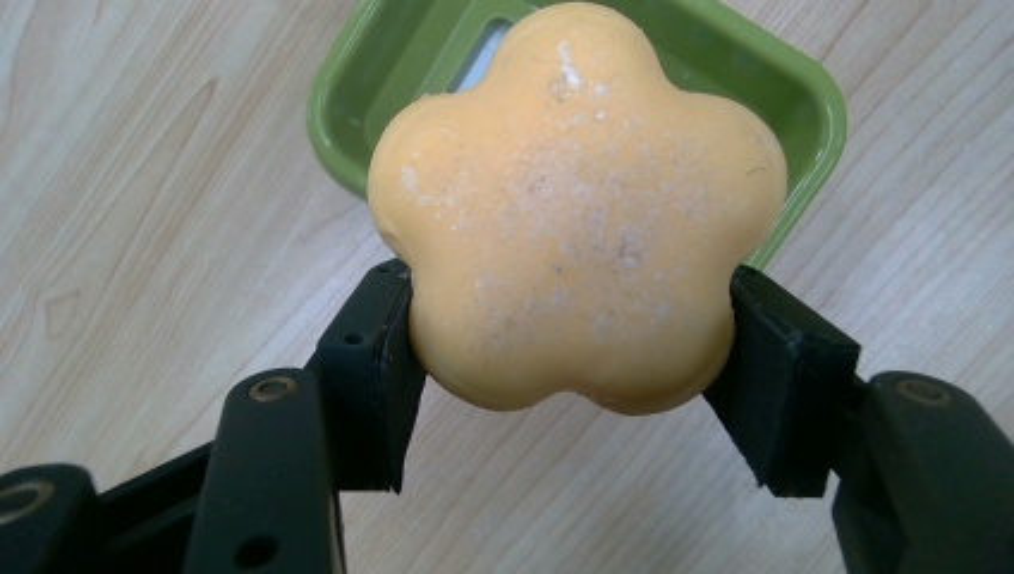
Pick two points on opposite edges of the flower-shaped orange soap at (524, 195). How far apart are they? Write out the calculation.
Real span ~ 6.2 cm
Endpoints: (408, 108), (728, 347)
Span in pixels = sqrt((728 - 408)**2 + (347 - 108)**2) = 399 px
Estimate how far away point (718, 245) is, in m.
0.07
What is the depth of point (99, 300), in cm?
18.9
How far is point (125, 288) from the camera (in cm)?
18.8
